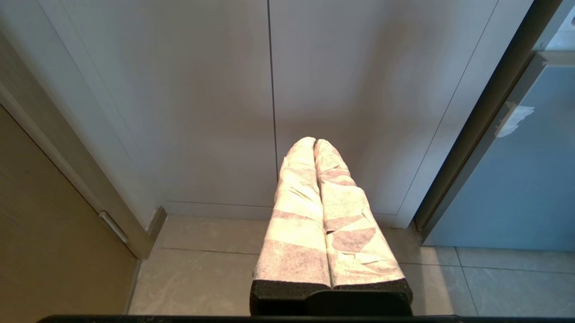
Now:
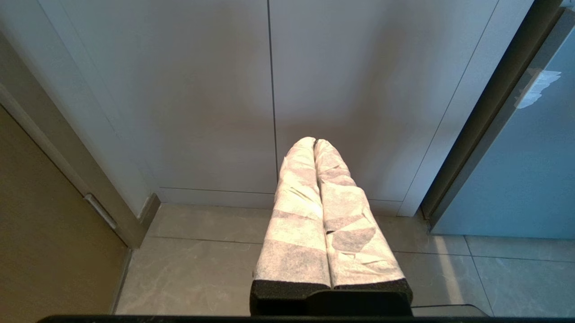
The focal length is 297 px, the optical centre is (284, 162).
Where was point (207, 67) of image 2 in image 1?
[213, 96]
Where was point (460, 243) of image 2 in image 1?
[450, 254]
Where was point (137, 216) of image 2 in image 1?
[145, 228]
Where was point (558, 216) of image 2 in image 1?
[541, 229]
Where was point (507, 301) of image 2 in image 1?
[494, 310]
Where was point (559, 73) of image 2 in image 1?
[532, 108]
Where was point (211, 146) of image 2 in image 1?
[216, 165]
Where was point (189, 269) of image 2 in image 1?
[195, 279]
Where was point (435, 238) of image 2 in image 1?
[428, 250]
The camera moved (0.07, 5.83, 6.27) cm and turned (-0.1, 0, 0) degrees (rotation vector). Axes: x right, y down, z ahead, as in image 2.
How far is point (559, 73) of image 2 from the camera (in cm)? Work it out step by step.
In image 1: (532, 108)
Lens distortion: small
Without the rotation = (532, 108) rotated by (0.1, 0, 0) degrees = (532, 107)
Parallax in y = 107 − 73 = 34 px
Pixels from centre = 107 − 162 = -55 px
Depth = (focal length × move down − pixels from centre × move ahead) / parallax = (297 × 5.83 − (-55) × 6.27) / 34 = (1731.51 − (-344.85)) / 34 = 2076.36 / 34 = 61.1 cm
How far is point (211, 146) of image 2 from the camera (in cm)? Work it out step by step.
In image 1: (216, 165)
Lens distortion: small
Without the rotation = (216, 165) rotated by (0.1, 0, 0) degrees = (216, 164)
Parallax in y = 164 − 146 = 18 px
Pixels from centre = 164 − 162 = 2 px
Depth = (focal length × move down − pixels from centre × move ahead) / parallax = (297 × 5.83 − 2 × 6.27) / 18 = (1731.51 − 12.54) / 18 = 1718.97 / 18 = 95.5 cm
